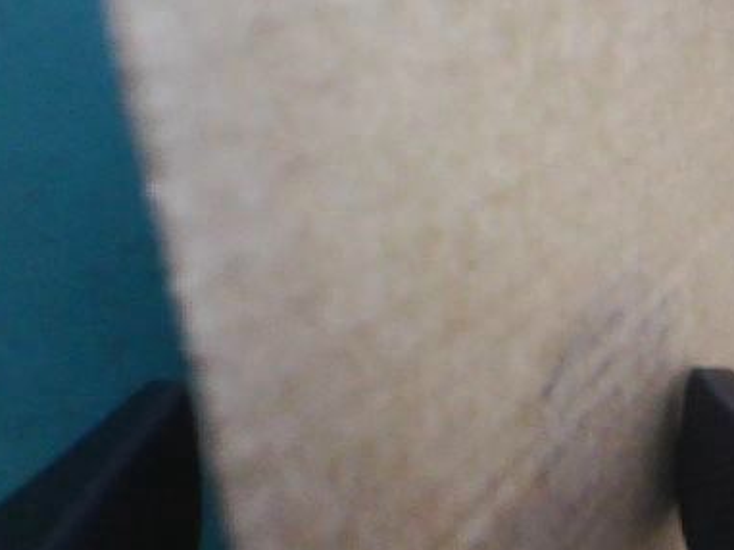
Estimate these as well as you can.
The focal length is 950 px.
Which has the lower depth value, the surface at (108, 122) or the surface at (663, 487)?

That would be the surface at (663, 487).

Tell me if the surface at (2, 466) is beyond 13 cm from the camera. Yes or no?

Yes

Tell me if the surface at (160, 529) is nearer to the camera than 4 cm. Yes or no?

No

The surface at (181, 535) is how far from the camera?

It's 11.6 cm away.

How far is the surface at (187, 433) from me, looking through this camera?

About 11.7 cm.

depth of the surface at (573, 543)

10.6 cm from the camera.

